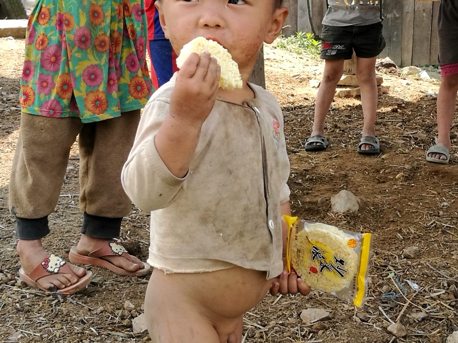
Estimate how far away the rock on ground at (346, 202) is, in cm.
422.3
